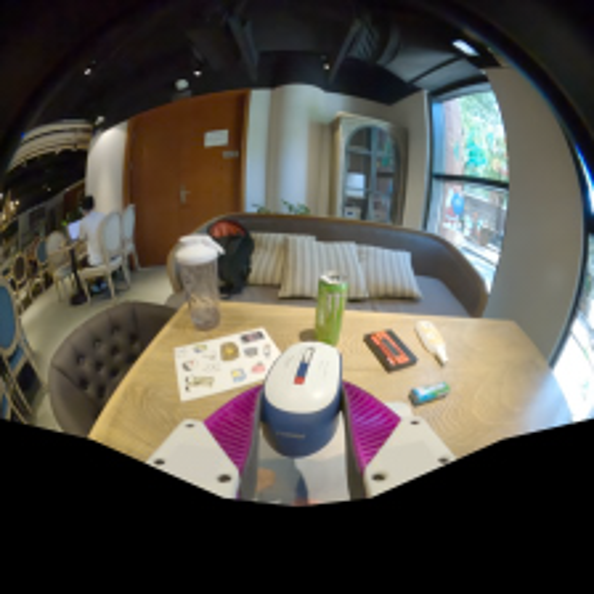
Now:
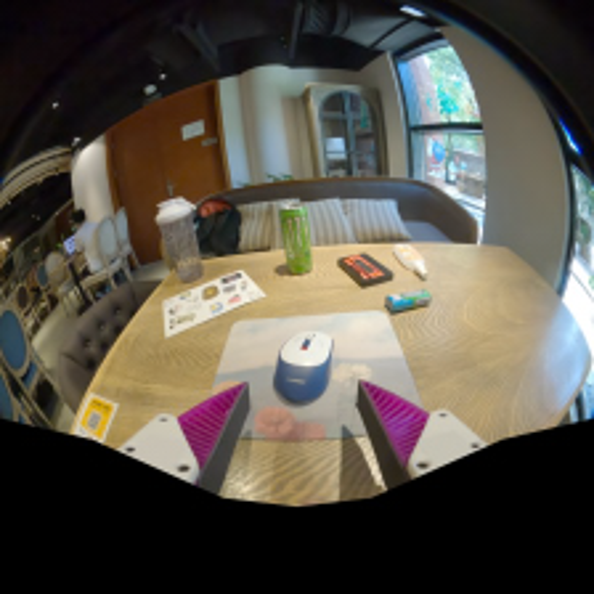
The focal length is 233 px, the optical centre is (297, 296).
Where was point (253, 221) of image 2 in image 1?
[266, 252]
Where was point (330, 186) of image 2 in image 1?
[348, 229]
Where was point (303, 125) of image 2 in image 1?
[326, 155]
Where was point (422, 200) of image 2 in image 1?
[436, 255]
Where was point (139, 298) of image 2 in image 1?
[141, 324]
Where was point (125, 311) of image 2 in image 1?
[124, 333]
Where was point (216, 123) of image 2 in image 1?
[240, 136]
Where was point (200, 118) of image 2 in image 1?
[225, 127]
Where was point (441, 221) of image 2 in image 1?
[452, 280]
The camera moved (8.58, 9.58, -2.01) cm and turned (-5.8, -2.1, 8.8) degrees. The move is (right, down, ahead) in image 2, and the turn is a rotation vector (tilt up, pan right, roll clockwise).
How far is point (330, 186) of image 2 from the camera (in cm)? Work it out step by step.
Match in image 1: (348, 229)
Lens distortion: too large to triangulate
Estimated depth ≈ 142.8 cm
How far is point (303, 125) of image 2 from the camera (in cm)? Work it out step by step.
Match in image 1: (326, 155)
Lens distortion: too large to triangulate
Estimated depth ≈ 230.7 cm
